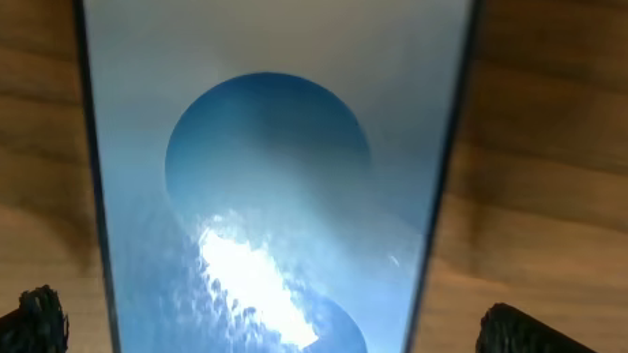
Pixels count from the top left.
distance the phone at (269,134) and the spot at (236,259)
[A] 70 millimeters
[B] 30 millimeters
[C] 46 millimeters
[B] 30 millimeters

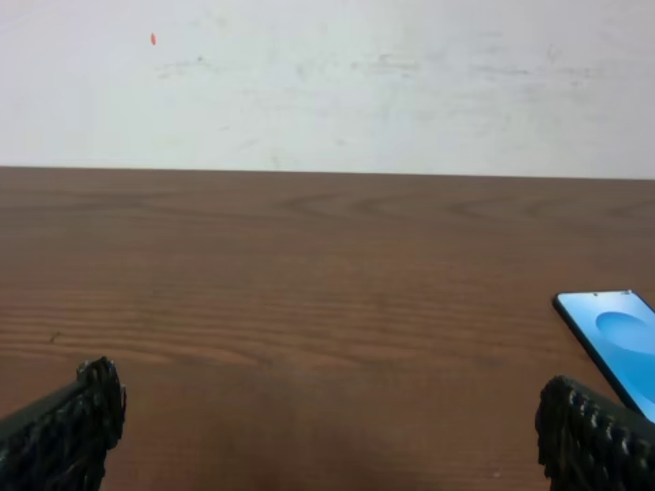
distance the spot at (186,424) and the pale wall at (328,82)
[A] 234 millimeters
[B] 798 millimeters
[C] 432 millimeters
[C] 432 millimeters

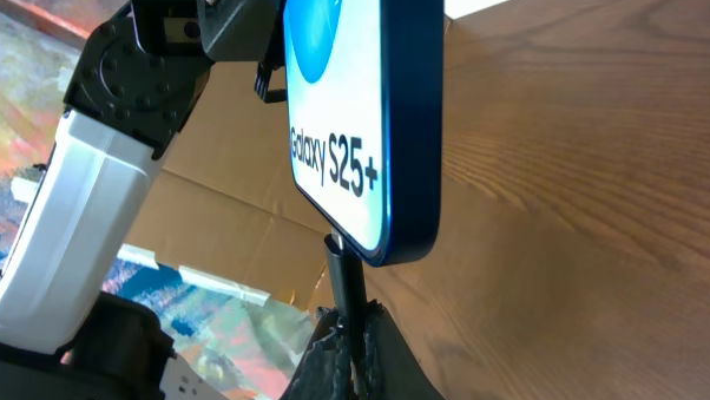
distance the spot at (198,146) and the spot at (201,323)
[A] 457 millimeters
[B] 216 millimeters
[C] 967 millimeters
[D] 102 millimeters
[A] 457 millimeters

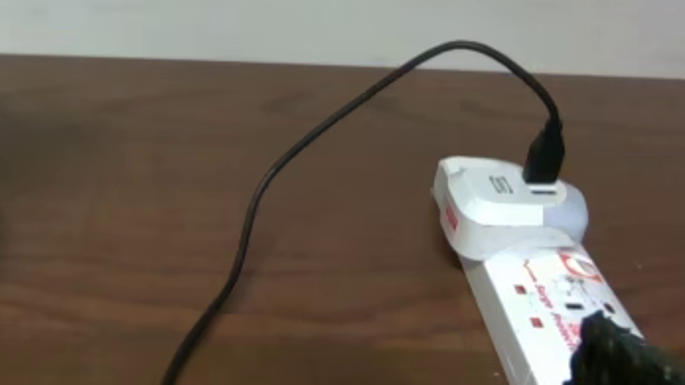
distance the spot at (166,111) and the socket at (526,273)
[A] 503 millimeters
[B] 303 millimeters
[B] 303 millimeters

